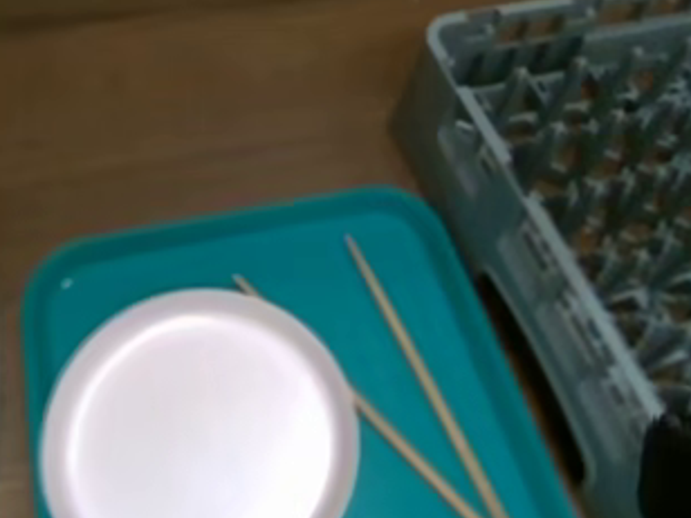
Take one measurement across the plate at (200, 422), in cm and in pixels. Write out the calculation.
True size: about 18.8 cm
Opposite edges: (41, 436), (357, 436)
Apparent size = 357 - 41 = 316 px
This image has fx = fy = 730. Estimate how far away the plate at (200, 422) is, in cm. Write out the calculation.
Depth = focal length * true size / apparent size = 730 * 18.8 / 316 = 43.4 cm
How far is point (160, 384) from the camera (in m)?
0.463
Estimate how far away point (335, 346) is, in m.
0.499
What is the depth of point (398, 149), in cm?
61.0
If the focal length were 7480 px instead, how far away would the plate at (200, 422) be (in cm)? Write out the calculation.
Depth = focal length * true size / apparent size = 7480 * 18.8 / 316 = 445.0 cm
